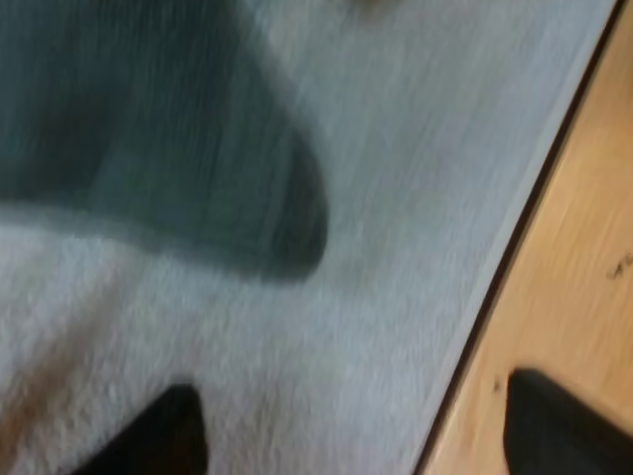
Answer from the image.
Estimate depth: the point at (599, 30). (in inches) About 12.5in
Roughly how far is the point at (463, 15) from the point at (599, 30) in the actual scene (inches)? About 3.2in
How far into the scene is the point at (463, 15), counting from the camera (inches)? About 11.5in
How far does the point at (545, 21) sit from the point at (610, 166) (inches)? About 3.1in
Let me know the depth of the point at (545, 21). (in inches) About 12.1in
